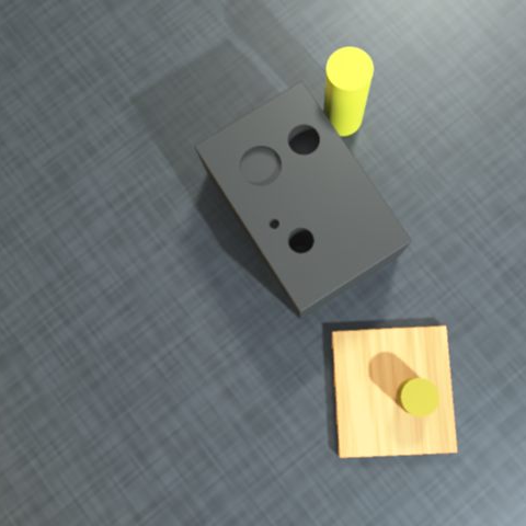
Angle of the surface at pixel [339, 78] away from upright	89 deg
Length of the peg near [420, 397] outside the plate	2 centimeters
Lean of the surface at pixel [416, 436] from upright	90 deg
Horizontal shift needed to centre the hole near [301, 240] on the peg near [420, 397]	12 centimeters
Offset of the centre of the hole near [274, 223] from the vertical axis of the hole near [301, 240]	2 centimeters
